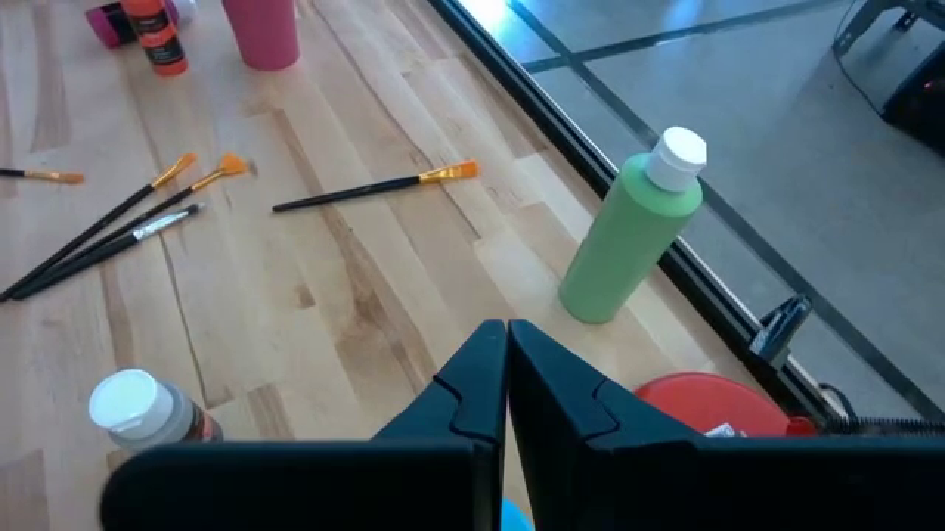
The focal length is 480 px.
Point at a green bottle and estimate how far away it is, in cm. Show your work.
Position in the image: (628, 235)
Opposite edges: (604, 201), (666, 249)
Size in the image = √((666 - 604)² + (249 - 201)²) = 78 px
Actual size ≈ 4.8 cm
Depth = focal length · actual size / size in the image = 480 · 4.8 / 78 = 29.5 cm
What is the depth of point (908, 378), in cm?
135.8
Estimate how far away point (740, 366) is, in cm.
36.8
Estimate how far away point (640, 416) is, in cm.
6.4
